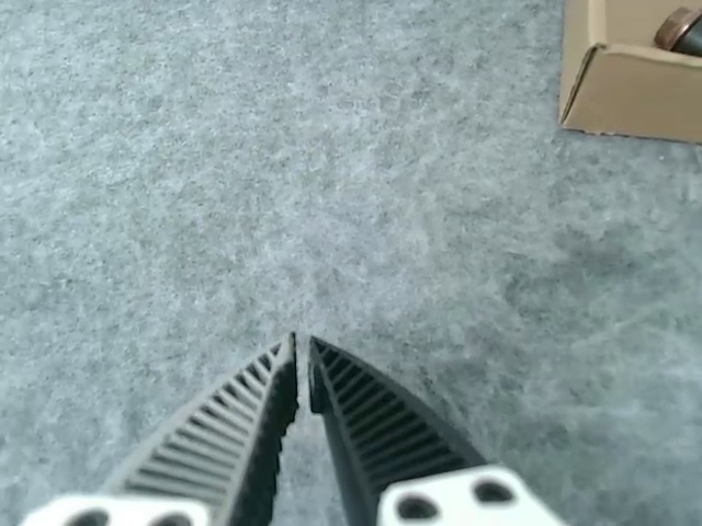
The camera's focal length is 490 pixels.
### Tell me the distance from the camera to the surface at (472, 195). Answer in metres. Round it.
Roughly 0.19 meters

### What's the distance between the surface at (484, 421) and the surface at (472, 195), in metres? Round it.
Roughly 0.08 meters

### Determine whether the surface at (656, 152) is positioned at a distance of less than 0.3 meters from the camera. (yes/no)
Yes

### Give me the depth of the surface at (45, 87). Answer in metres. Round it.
Roughly 0.24 meters

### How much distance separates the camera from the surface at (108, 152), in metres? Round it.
Roughly 0.22 meters

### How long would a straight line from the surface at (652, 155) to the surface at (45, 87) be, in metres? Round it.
Roughly 0.27 meters

